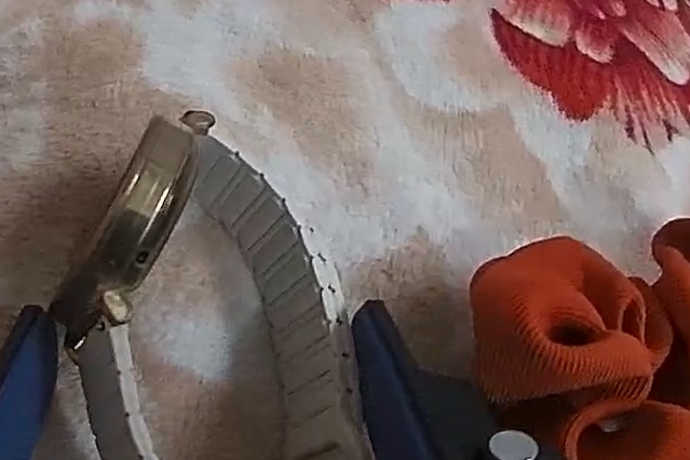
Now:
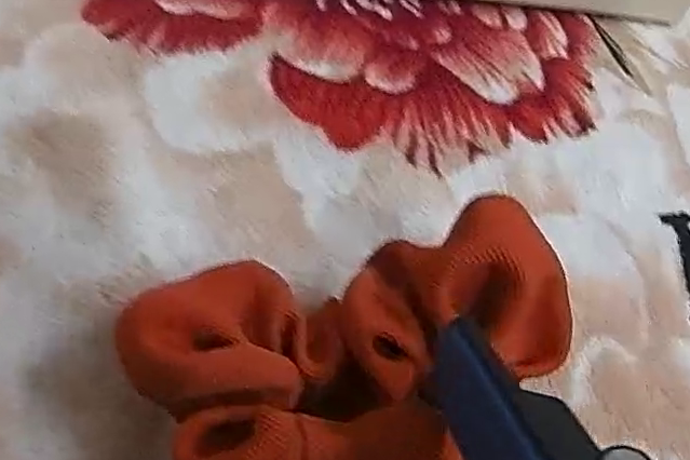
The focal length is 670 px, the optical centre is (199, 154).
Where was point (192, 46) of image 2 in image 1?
out of view
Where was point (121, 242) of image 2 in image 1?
[392, 211]
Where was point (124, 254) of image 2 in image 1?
[399, 226]
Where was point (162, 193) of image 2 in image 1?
[422, 155]
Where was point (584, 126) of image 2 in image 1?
out of view
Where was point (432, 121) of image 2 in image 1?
[635, 96]
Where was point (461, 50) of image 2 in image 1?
[637, 26]
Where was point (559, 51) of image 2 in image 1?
out of view
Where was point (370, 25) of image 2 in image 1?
out of view
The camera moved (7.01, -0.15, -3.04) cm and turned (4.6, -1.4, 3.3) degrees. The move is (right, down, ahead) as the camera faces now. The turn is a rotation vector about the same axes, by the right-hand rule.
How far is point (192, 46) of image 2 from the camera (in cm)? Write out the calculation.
In image 1: out of view, so can't triangulate
Depth by eye ≈ 22.6 cm
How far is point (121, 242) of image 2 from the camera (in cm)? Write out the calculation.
In image 1: (392, 211)
Lens distortion: small
Corrected for the turn = (392, 211) rotated by (-4.6, 1.4, -3.3) degrees = (416, 254)
Shift in x = 416 − 121 = 295 px
Pixels from centre = 416 − 199 = 217 px
Depth = (focal length × move right − pixels from centre × move ahead) / shift = (670 × 7.01 − 217 × (-3.04)) / 295 = (4696.7 − (-659.68)) / 295 = 5356.38 / 295 = 18.2 cm
